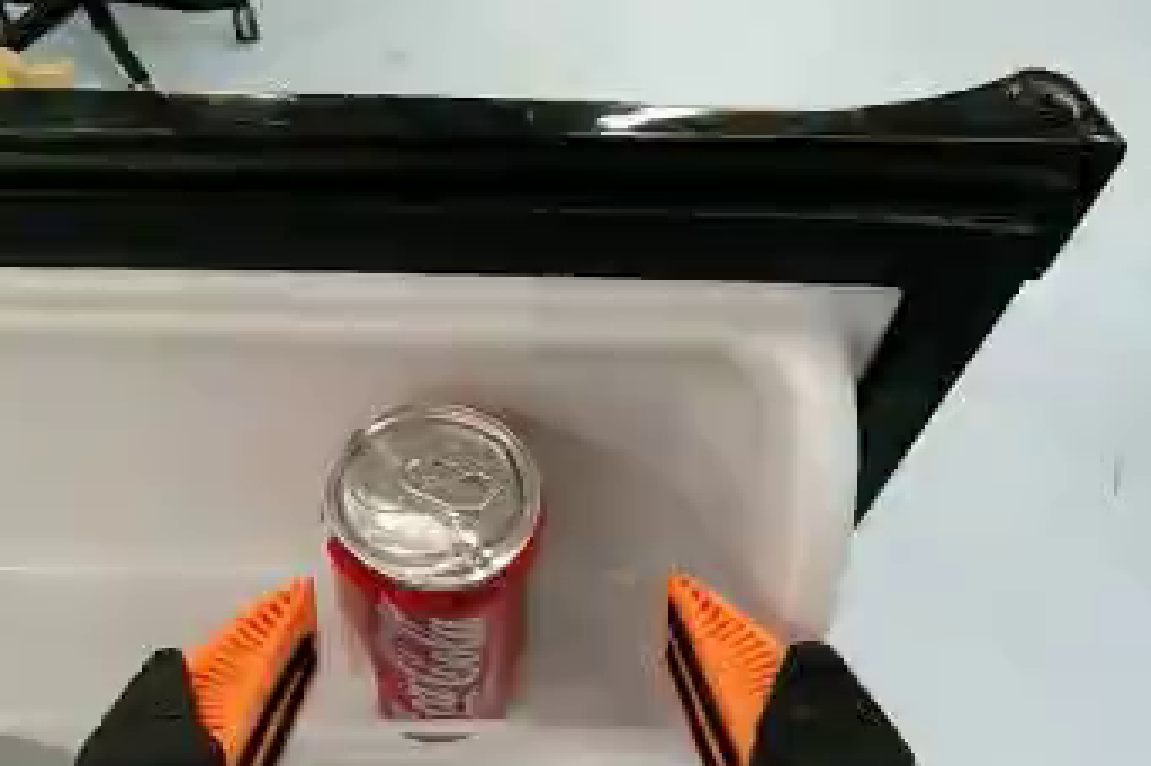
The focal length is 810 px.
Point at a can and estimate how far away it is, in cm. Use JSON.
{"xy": [433, 494], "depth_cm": 19.3}
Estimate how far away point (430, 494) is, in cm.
19.3
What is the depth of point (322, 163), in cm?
16.9
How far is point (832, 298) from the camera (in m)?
0.185
